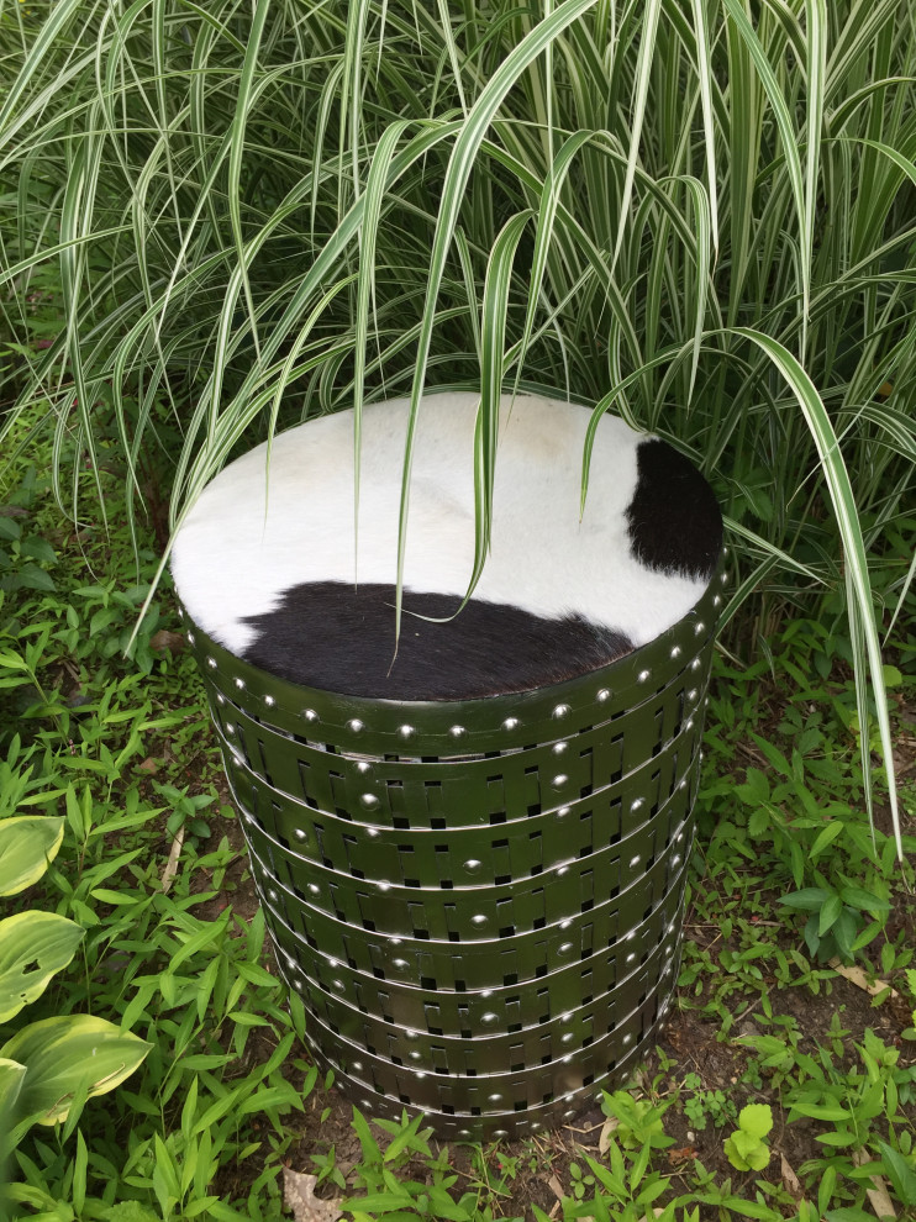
Operator: Give the true size of the circular seat cushion at column 524, row 590 along its longest axis. Give it in centimetres.
Robot: 36.0cm
Operator: The circular seat cushion at column 524, row 590 — depth? Give it in centimetres.
Robot: 74.5cm
